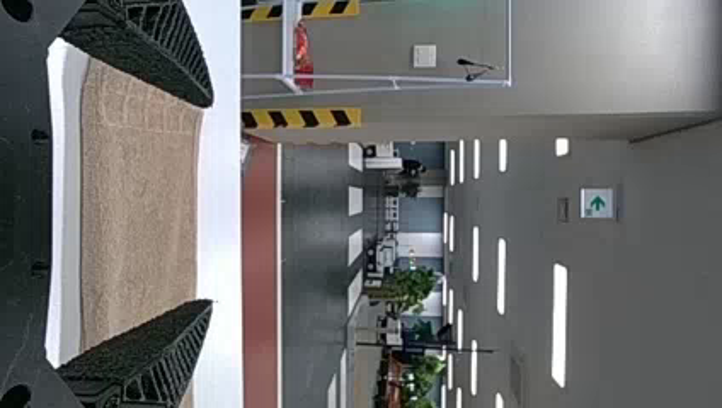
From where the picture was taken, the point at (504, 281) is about 616 cm away.
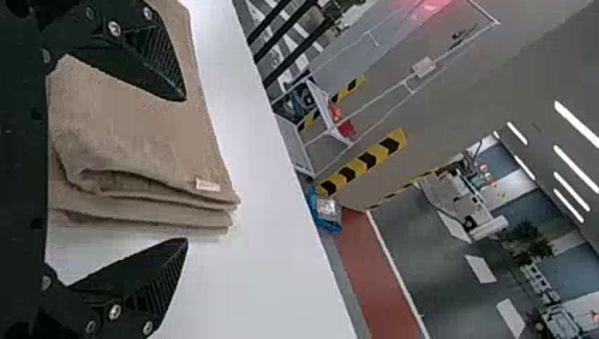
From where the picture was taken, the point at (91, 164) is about 22 cm away.
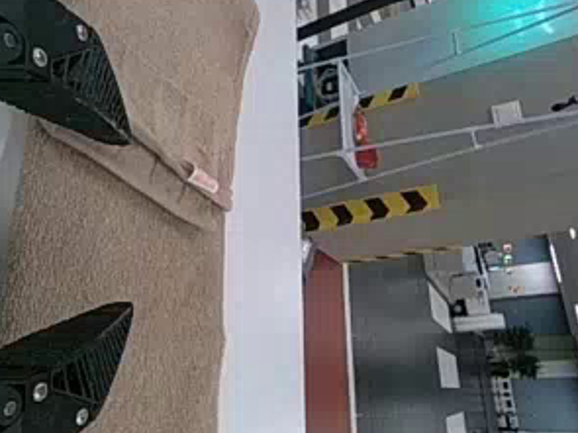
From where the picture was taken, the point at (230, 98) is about 37 cm away.
